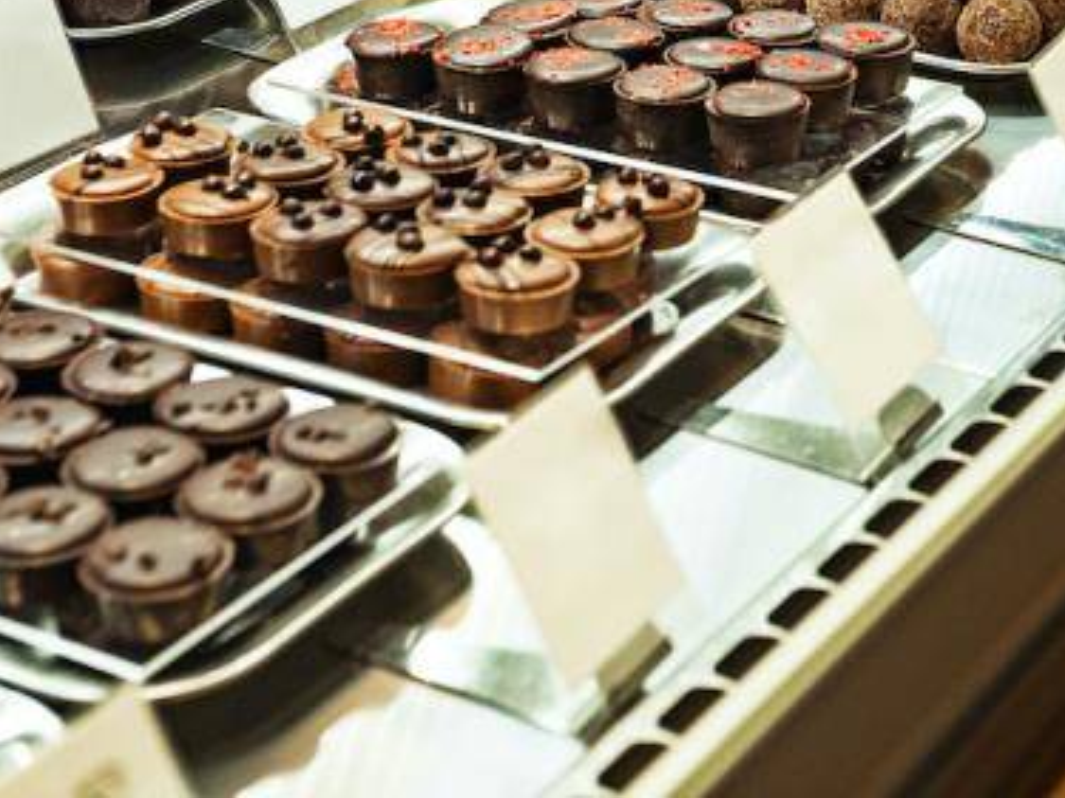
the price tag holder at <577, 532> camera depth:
0.912 metres
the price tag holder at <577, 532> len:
0.065 metres
